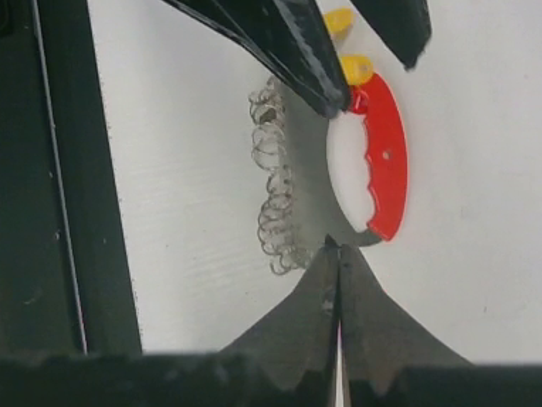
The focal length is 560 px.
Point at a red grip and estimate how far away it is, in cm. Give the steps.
Position in the image: (375, 102)
Edges: (372, 77), (394, 236)
Apparent span = sqrt((394 - 372)^2 + (236 - 77)^2) = 161 px
Actual span: about 11.4 cm
Distance from the camera = focal length * actual span / apparent span = 560 * 11.4 / 161 = 39.7 cm
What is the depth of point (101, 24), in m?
0.382
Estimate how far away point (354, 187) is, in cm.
38.3
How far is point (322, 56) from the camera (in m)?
0.121
